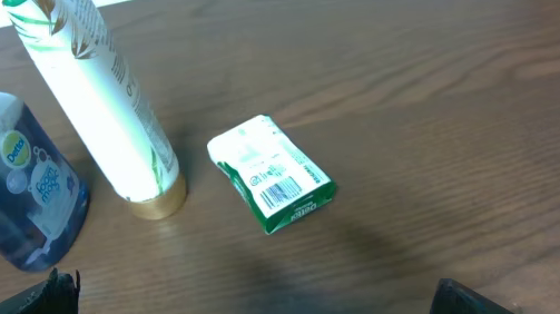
For the small green-and-white carton at (273, 176), the width is 5.2 centimeters.
The distance from the camera to the white tube at (101, 99) comes out to 18.9 centimeters.
